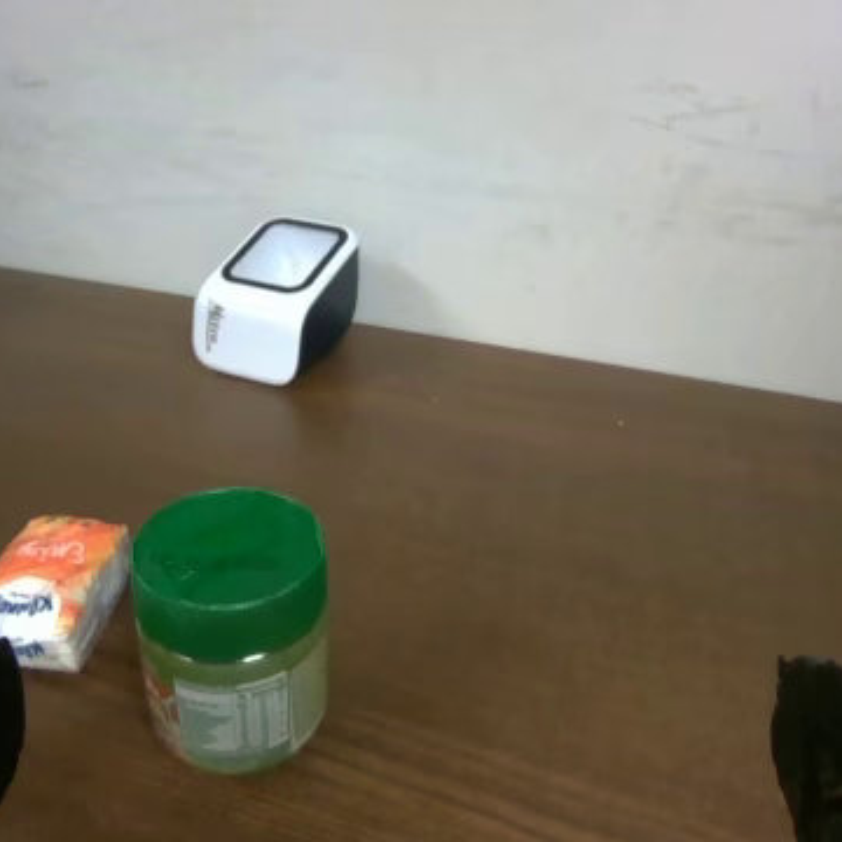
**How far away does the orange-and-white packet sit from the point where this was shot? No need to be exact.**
0.31m

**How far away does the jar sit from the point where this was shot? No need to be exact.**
0.25m

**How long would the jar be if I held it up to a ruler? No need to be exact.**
0.10m

